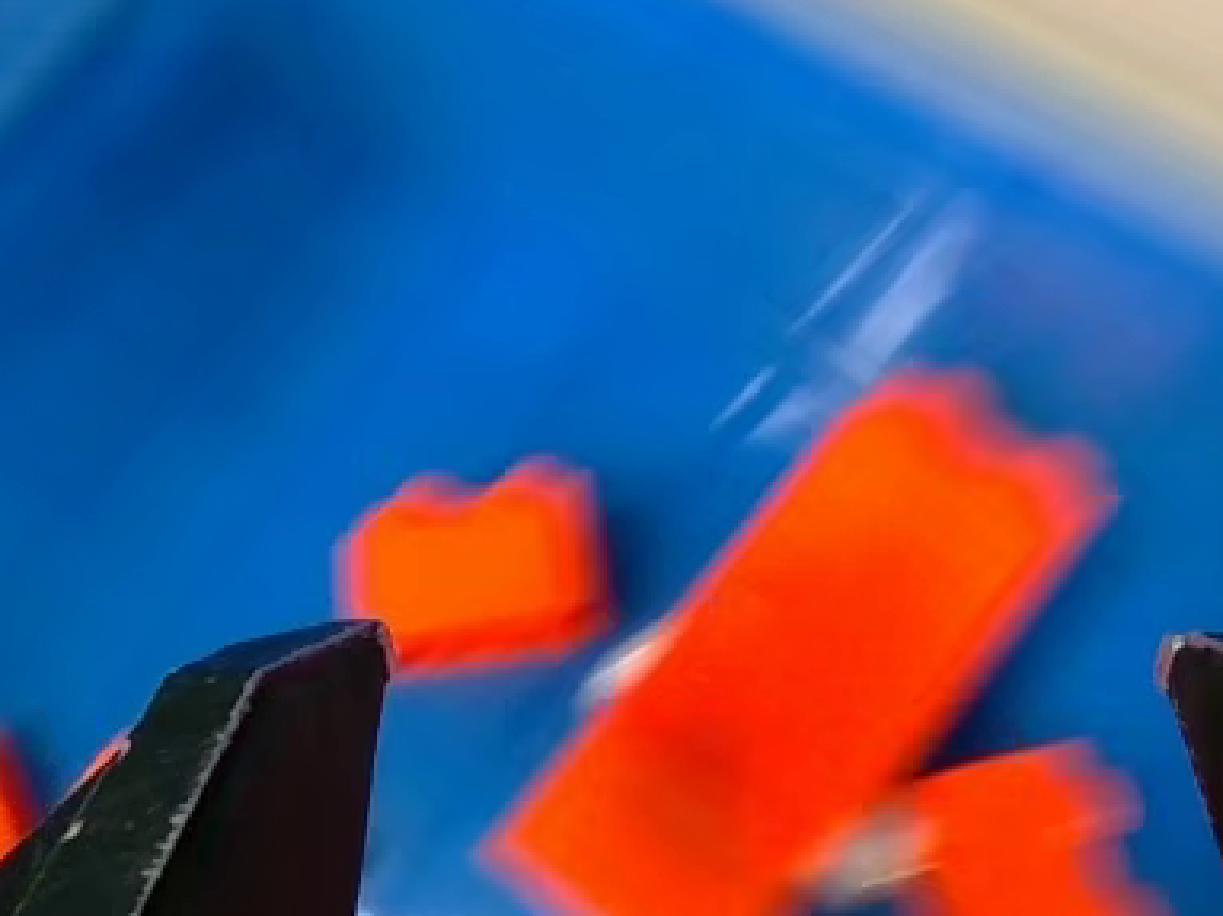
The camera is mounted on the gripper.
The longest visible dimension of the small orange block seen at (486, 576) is 1.3 inches.
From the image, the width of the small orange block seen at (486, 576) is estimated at 0.9 inches.
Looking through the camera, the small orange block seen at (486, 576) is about 6.0 inches away.
